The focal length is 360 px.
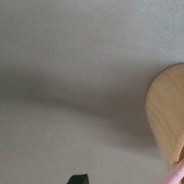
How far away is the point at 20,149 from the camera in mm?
337

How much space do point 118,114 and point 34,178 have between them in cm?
9.3

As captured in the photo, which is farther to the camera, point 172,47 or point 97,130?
point 97,130

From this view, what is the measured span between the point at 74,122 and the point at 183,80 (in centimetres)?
10.8

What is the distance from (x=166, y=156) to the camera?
22.8cm

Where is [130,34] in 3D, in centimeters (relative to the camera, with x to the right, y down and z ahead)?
(3.2, -4.8, 30.8)

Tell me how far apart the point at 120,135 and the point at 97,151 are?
0.03 metres

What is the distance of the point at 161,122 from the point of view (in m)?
0.25

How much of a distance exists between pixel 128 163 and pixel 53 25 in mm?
140

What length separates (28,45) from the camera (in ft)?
1.02

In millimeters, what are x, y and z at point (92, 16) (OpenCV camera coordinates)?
(0, -63, 304)

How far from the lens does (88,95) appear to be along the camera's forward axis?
0.32 m

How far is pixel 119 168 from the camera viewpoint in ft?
1.12

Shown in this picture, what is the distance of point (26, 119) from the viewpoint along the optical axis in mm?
329

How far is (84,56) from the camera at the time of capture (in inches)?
12.34

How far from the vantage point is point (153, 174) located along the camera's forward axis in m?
0.34

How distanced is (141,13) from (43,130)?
131 millimetres

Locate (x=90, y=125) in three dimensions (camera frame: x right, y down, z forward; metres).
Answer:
(0.000, 0.029, 0.331)

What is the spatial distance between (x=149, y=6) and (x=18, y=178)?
7.40 inches
